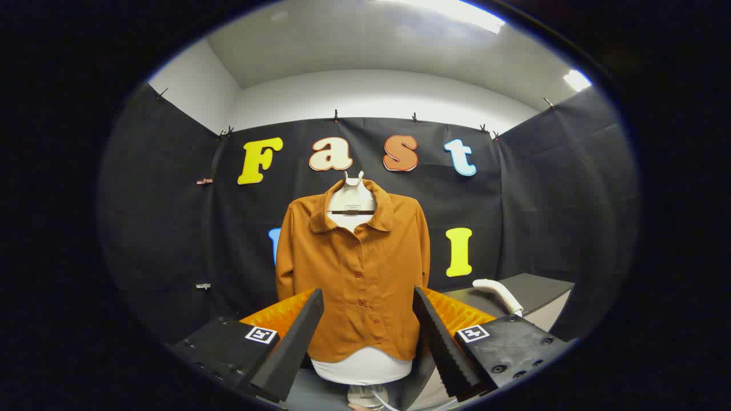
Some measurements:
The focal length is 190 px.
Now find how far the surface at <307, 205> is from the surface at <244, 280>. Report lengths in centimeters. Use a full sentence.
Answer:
The distance separating the surface at <244, 280> and the surface at <307, 205> is roughly 70.9cm.
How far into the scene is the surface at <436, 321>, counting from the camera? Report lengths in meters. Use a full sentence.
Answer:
From where the picture was taken, the surface at <436, 321> is about 0.087m away.
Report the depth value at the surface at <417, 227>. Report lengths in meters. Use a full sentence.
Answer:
The surface at <417, 227> appears at a camera distance of 0.514m.
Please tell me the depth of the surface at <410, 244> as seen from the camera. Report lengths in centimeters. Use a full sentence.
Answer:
The camera sees the surface at <410, 244> at a depth of 49.7cm.
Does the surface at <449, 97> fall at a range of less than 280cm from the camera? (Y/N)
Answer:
Y
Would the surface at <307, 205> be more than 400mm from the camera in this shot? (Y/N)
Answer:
Y
